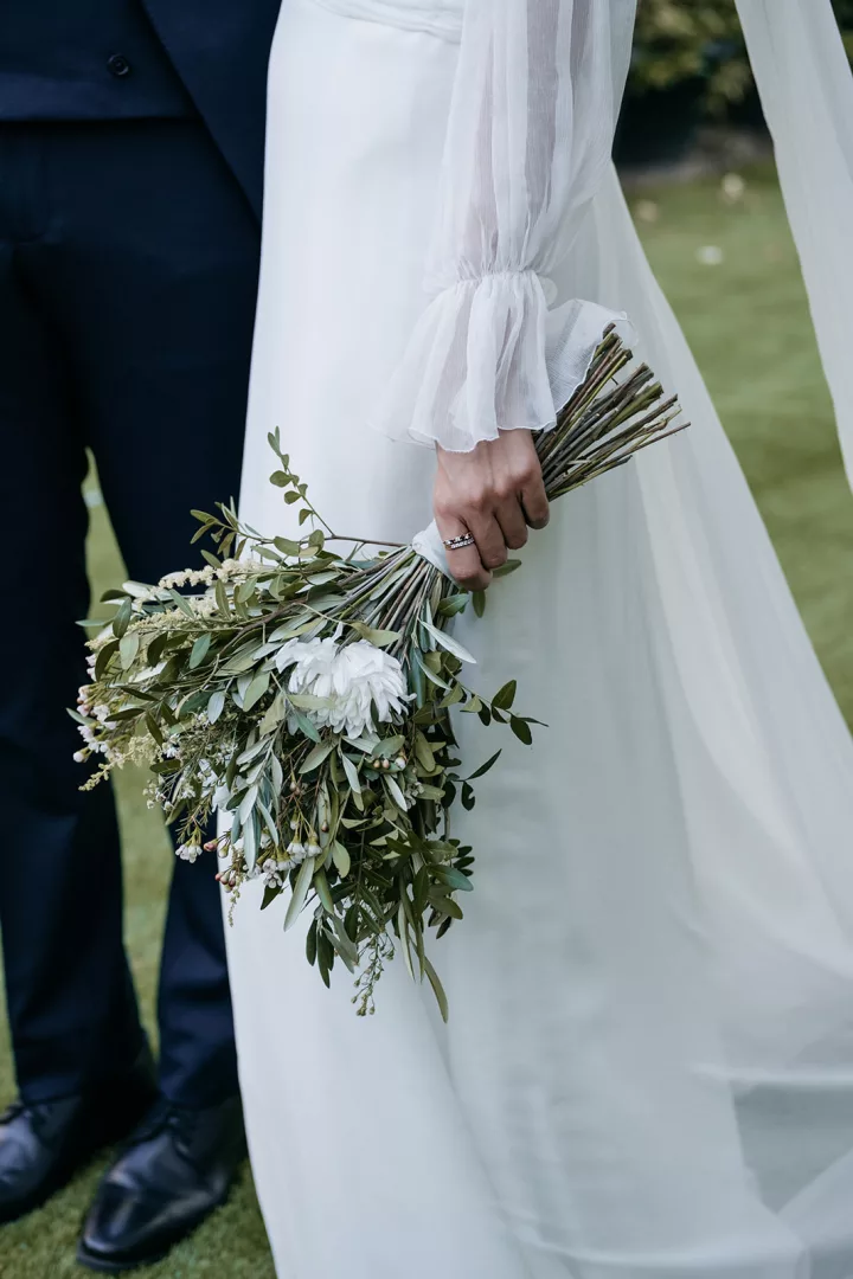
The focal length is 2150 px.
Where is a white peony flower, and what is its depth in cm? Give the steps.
Location: (345, 682)
Edges: (279, 654), (404, 706)
Size in the image = √((404 − 279)² + (706 − 654)²) = 135 px
Actual size ≈ 9.3 cm
Distance from the camera = focal length × actual size / size in the image = 2150 × 9.3 / 135 = 148.1 cm
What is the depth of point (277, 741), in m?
1.488
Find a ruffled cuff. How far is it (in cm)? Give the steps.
Location: (489, 364)
Edges: (374, 425), (602, 307)
Size in the image = √((602 − 374)² + (425 − 307)²) = 257 px
Actual size ≈ 18.2 cm
Distance from the camera = focal length × actual size / size in the image = 2150 × 18.2 / 257 = 152.3 cm
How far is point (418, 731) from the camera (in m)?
1.535
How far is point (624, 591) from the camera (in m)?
1.752
